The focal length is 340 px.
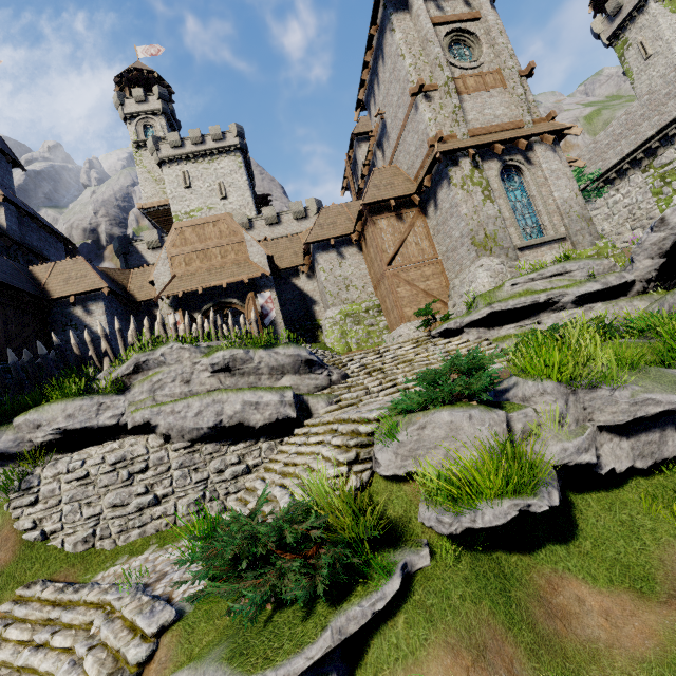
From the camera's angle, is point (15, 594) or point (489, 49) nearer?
point (15, 594)

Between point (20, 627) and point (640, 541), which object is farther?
point (20, 627)

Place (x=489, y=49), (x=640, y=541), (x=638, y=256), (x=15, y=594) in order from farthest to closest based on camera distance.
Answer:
(x=489, y=49)
(x=638, y=256)
(x=15, y=594)
(x=640, y=541)

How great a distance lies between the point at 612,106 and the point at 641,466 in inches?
3908

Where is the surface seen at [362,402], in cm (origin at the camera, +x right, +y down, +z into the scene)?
(81, 211, 1100)

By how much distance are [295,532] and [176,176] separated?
156 feet

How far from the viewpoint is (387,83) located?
18.8 m

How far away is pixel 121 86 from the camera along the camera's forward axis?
156 feet

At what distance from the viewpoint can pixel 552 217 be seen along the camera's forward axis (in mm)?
15359

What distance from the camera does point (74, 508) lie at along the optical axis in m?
8.91

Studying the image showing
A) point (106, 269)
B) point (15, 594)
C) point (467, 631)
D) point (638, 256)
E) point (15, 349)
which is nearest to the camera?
point (467, 631)

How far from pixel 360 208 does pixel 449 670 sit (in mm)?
16806

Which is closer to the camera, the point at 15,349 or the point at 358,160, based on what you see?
the point at 15,349

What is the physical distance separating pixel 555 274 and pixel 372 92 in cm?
1638

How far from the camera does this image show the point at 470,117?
1592cm

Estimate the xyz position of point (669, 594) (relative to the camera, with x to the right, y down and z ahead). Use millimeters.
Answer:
(4233, 3274, 4320)

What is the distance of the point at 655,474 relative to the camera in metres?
5.84

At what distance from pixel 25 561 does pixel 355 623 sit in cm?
928

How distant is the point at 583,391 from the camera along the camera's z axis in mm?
5566

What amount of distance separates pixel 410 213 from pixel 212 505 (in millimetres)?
15997

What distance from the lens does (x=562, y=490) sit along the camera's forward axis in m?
5.88

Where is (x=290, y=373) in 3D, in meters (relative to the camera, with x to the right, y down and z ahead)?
(-1.61, 1.22, 11.61)

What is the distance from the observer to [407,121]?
1772 centimetres
